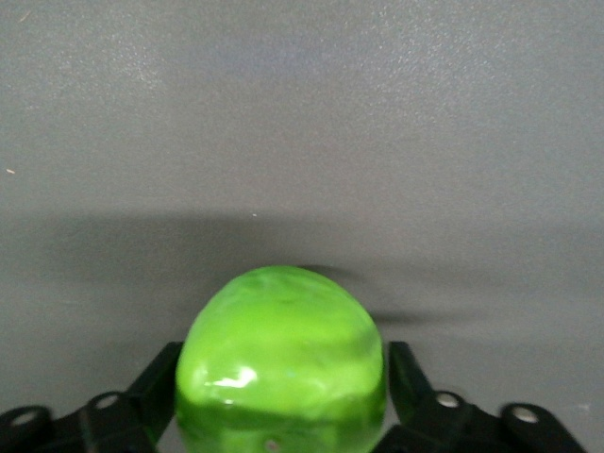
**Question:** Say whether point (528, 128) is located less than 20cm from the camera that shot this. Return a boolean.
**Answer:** true

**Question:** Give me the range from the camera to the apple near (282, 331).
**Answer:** approx. 11.6cm

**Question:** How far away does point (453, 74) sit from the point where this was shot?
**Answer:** approx. 14.5cm

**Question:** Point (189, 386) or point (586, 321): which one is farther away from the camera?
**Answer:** point (586, 321)

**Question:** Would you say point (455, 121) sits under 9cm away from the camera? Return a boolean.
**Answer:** false

